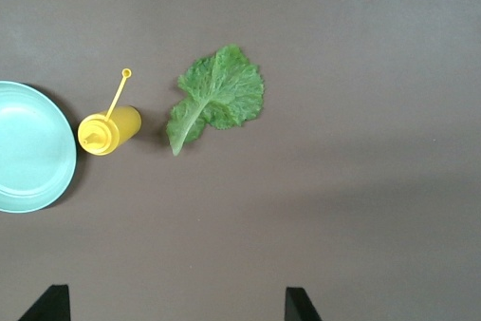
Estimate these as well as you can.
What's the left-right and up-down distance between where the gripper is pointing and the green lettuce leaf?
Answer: right: 0.040 m, up: 0.128 m
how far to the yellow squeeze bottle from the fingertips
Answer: 0.278 m
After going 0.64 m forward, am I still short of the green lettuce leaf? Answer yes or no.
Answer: no
